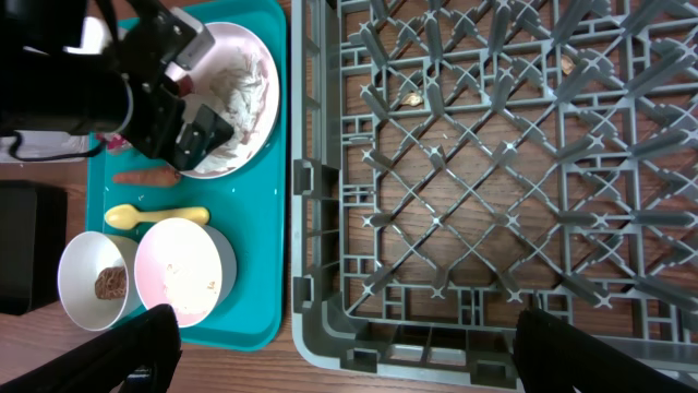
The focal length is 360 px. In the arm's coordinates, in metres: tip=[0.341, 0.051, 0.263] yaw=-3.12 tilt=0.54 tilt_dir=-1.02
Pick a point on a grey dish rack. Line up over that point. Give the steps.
Grey dish rack: at (626, 39)
Spot straight below the gripper: (425, 240)
Error right in the picture ≈ 0.168 m
Error up in the picture ≈ 0.174 m
Picture right, in the arm's axes = (cos(yaw), sin(yaw)) = (cos(-3.12), sin(-3.12)) = (-1.000, -0.022)
Picture up, in the arm's axes = (-sin(yaw), cos(yaw)) = (0.022, -1.000)
Move = error right × picture right + error up × picture up = 0.168 × (-1.000, -0.022) + 0.174 × (0.022, -1.000) = (-0.164, -0.178) m
Goal = tip + move = (0.341, 0.051) + (-0.164, -0.178) = (0.177, -0.127) m
Distance to move = √((-0.164)² + (-0.178)²) = 0.242 m
Lined up to begin with (within 0.02 m)? 0.242 ≥ 0.02, so no
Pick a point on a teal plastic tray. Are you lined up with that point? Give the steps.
Teal plastic tray: at (243, 197)
Spot straight below the gripper: (425, 240)
Error right in the picture ≈ -0.210 m
Error up in the picture ≈ 0.044 m
Picture right, in the arm's axes = (cos(yaw), sin(yaw)) = (cos(-3.12), sin(-3.12)) = (-1.000, -0.022)
Picture up, in the arm's axes = (-sin(yaw), cos(yaw)) = (0.022, -1.000)
Move = error right × picture right + error up × picture up = -0.210 × (-1.000, -0.022) + 0.044 × (0.022, -1.000) = (0.211, -0.039) m
Goal = tip + move = (0.341, 0.051) + (0.211, -0.039) = (0.552, 0.012) m
Distance to move = √(0.211² + (-0.039)²) = 0.215 m
Lined up (within 0.02 m)? 0.215 ≥ 0.02, so no
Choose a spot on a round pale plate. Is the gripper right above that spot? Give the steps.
Round pale plate: at (236, 39)
Spot straight below the gripper: (425, 240)
Error right in the picture ≈ -0.215 m
Error up in the picture ≈ 0.226 m
Picture right, in the arm's axes = (cos(yaw), sin(yaw)) = (cos(-3.12), sin(-3.12)) = (-1.000, -0.022)
Picture up, in the arm's axes = (-sin(yaw), cos(yaw)) = (0.022, -1.000)
Move = error right × picture right + error up × picture up = -0.215 × (-1.000, -0.022) + 0.226 × (0.022, -1.000) = (0.220, -0.221) m
Goal = tip + move = (0.341, 0.051) + (0.220, -0.221) = (0.561, -0.170) m
Distance to move = √(0.220² + (-0.221)²) = 0.312 m
Lined up (within 0.02 m)? 0.312 ≥ 0.02, so no
